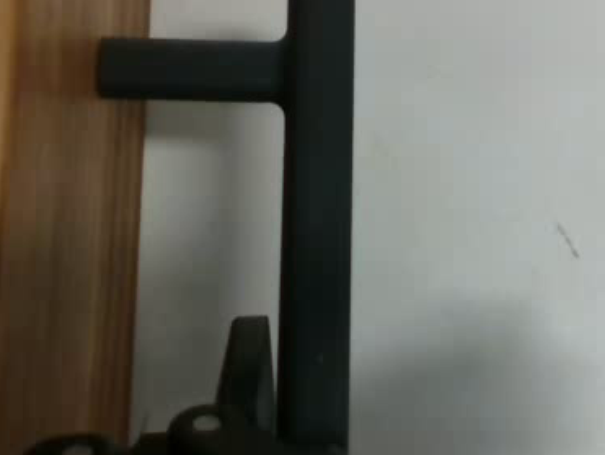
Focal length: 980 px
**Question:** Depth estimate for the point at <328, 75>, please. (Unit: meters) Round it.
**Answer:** Estimated at 0.19 meters.

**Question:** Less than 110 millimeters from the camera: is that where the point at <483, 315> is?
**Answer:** No.

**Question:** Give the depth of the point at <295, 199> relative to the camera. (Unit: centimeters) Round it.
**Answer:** The point at <295, 199> sits about 18 centimeters away.

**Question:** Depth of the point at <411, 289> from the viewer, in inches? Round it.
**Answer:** 10 inches.

